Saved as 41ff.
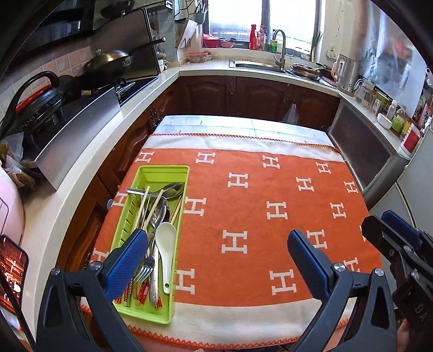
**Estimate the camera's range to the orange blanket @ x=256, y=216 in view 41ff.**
325 mm from the camera.

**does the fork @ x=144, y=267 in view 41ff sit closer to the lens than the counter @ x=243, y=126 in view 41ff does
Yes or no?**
Yes.

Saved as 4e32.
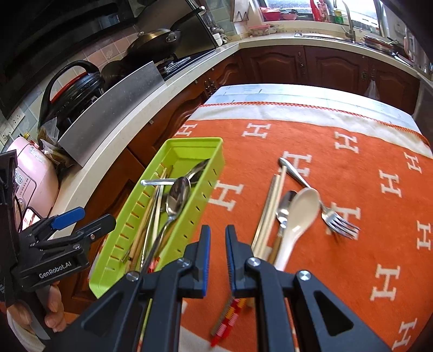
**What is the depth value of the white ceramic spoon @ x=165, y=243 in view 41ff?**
Maybe 268 mm.

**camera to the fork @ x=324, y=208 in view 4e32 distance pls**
It's roughly 178 mm from the lens.

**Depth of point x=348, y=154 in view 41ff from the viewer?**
Around 771 mm.

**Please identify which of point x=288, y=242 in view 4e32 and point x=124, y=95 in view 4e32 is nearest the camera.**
Point x=288, y=242 in view 4e32 sits closer.

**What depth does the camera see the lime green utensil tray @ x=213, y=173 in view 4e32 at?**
The lime green utensil tray @ x=213, y=173 in view 4e32 sits about 242 mm away.

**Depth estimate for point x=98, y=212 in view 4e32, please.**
Approximately 306 mm.

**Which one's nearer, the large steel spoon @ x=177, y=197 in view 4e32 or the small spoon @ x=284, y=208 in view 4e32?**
Pretty sure it's the small spoon.

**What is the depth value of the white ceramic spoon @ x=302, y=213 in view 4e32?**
The depth is 172 mm.

